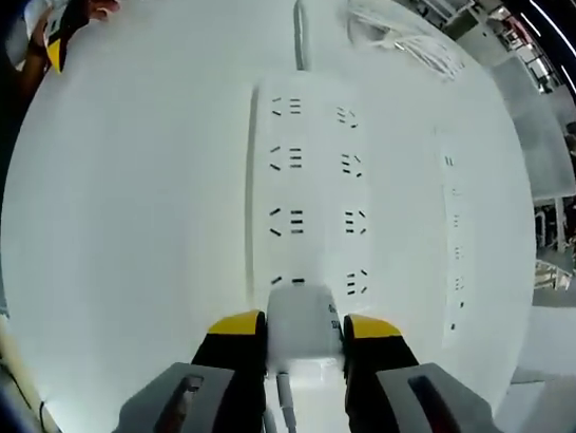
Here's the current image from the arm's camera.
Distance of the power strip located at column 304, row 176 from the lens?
around 15.7 centimeters
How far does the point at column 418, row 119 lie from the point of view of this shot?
around 24.3 centimeters
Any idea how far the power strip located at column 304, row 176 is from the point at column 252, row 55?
around 16.2 centimeters
